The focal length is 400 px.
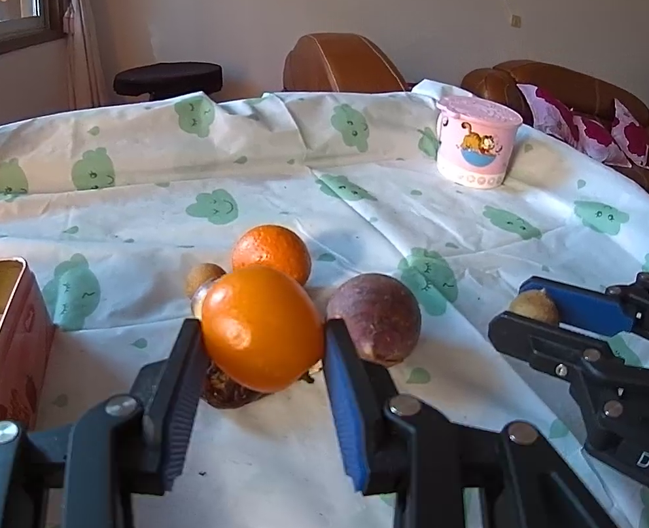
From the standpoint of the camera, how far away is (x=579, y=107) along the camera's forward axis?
2228 millimetres

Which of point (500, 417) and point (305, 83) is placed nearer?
point (500, 417)

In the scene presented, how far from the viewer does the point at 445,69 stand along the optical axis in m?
2.380

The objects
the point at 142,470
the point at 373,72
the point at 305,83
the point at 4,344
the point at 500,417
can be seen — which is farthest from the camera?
the point at 305,83

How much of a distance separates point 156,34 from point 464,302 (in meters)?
2.490

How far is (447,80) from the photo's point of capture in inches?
95.42

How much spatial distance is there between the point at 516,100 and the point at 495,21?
2.142 ft

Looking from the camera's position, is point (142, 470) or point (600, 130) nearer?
point (142, 470)

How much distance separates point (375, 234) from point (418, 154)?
210 millimetres

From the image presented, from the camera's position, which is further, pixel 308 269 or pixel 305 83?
pixel 305 83

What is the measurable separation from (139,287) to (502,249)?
0.281 m

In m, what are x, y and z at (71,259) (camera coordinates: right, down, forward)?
(-0.174, 0.000, 0.238)

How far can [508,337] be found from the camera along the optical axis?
0.150m

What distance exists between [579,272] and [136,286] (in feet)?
1.144

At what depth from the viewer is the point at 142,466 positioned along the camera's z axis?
0.063 m

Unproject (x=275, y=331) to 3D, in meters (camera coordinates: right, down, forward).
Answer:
(-0.013, 0.018, 0.105)

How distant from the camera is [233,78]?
224.0 cm

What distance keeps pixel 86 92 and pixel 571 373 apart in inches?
94.12

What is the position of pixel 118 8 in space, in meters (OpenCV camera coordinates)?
(-1.213, -1.556, 1.829)

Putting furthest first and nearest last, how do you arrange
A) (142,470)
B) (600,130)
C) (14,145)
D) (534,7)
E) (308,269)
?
(534,7) > (600,130) > (14,145) > (308,269) > (142,470)

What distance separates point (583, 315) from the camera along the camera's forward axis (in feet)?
0.502

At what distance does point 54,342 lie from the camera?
18.5 centimetres

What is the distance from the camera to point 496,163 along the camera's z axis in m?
0.404
